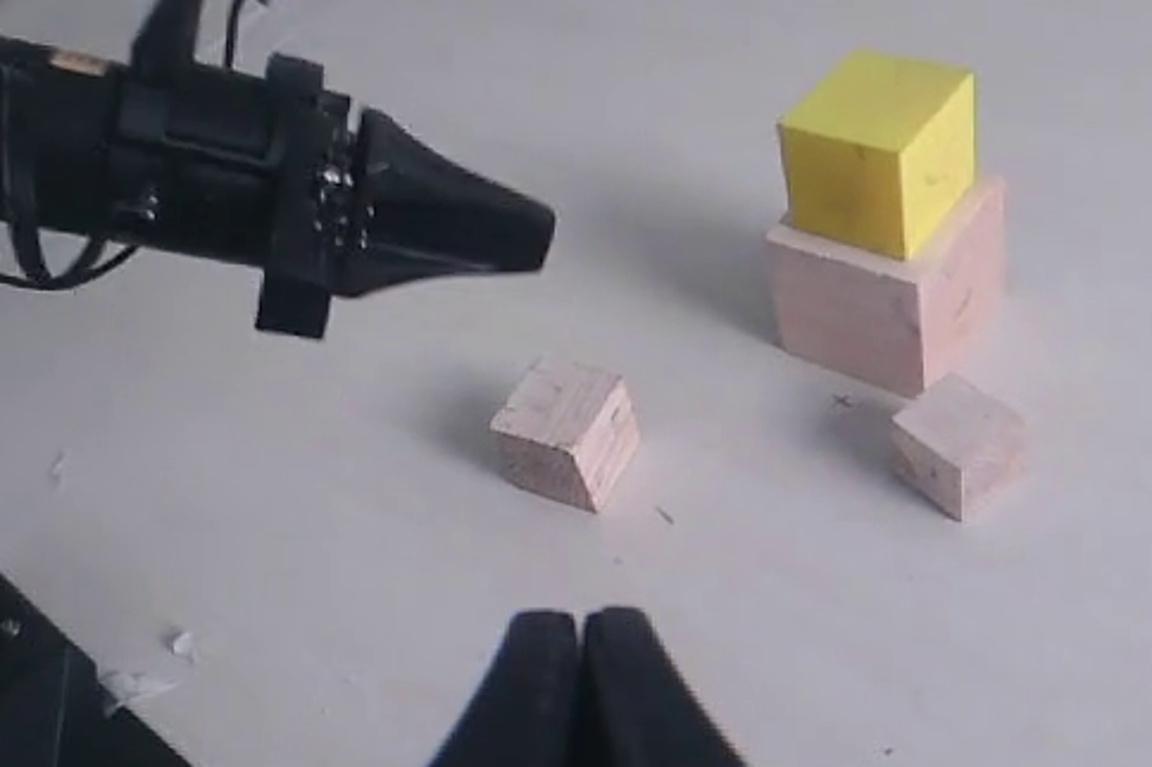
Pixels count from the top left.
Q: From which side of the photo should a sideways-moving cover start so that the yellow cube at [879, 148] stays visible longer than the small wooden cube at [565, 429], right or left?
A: left
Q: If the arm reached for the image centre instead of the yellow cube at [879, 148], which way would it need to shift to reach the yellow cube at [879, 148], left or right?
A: right
